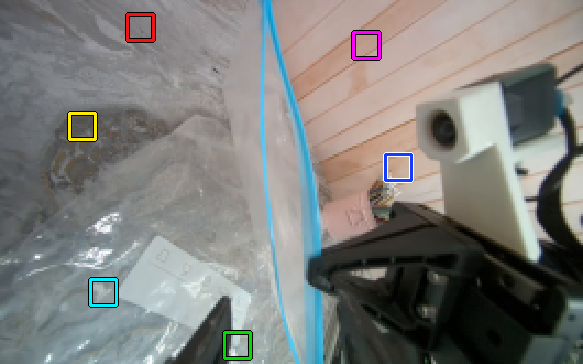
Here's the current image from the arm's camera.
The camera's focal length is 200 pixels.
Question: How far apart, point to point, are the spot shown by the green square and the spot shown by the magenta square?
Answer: 594 millimetres

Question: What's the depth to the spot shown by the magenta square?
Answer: 482 millimetres

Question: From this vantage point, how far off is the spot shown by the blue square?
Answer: 540 millimetres

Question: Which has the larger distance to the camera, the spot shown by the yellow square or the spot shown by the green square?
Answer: The spot shown by the green square

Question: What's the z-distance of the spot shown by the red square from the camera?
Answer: 242 millimetres

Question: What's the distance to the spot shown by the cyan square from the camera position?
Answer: 154 millimetres

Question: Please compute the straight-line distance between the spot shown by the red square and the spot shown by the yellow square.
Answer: 147 millimetres

